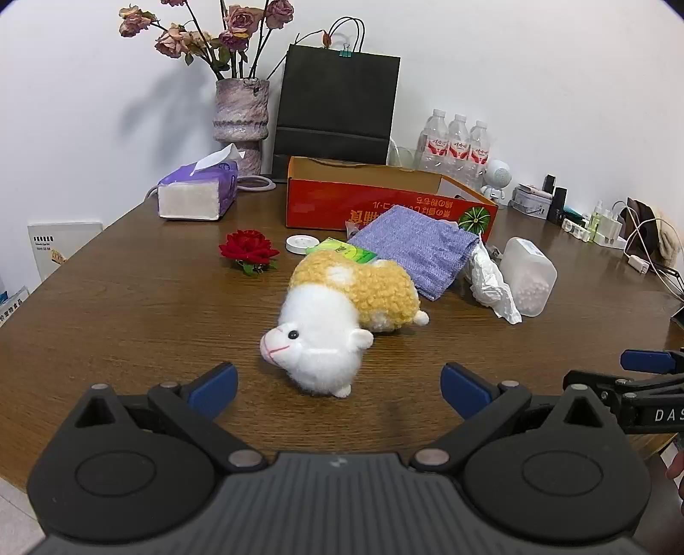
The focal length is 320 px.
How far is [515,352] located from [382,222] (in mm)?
226

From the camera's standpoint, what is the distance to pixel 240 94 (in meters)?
0.572

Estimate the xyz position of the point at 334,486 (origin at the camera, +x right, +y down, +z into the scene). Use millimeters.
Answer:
(-1, 37, 51)

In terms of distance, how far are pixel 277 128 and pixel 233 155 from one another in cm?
20.6

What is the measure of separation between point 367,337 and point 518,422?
0.383ft

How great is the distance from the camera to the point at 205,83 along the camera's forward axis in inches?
25.51

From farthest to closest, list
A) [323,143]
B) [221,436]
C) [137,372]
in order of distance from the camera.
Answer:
[323,143] → [137,372] → [221,436]

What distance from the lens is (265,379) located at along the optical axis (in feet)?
0.678

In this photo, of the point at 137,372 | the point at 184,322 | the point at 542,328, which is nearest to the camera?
the point at 137,372

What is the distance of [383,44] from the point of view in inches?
24.75

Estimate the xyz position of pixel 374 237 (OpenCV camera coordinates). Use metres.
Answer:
(0.042, -0.061, 0.385)

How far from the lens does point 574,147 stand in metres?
0.767

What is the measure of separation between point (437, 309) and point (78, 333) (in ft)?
1.109

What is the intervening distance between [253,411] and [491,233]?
55.2 centimetres

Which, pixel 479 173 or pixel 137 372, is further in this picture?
pixel 479 173

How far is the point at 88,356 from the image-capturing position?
0.189 metres

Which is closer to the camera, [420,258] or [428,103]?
[420,258]

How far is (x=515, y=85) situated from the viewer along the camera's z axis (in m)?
0.677

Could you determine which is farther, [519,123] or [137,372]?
[519,123]

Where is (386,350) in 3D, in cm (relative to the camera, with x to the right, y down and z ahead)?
(3.7, 5.0, 24.6)

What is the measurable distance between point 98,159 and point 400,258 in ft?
3.071

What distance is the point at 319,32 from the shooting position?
1.949 ft

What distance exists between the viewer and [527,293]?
0.302m
